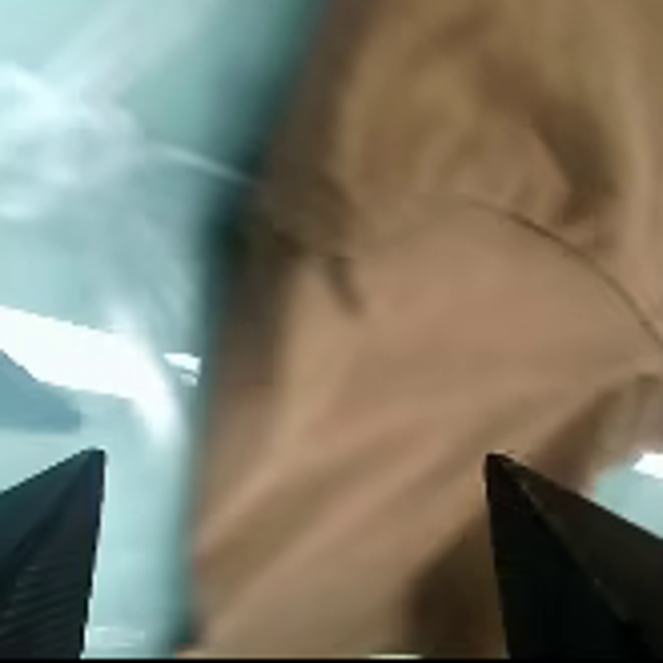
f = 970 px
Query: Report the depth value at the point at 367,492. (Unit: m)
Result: about 0.266 m
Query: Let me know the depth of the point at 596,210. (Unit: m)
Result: about 0.245 m
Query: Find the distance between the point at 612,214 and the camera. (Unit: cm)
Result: about 25.0 cm
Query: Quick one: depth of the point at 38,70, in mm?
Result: about 132 mm
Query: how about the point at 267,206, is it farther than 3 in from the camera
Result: yes
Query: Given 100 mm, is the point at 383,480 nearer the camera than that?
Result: no
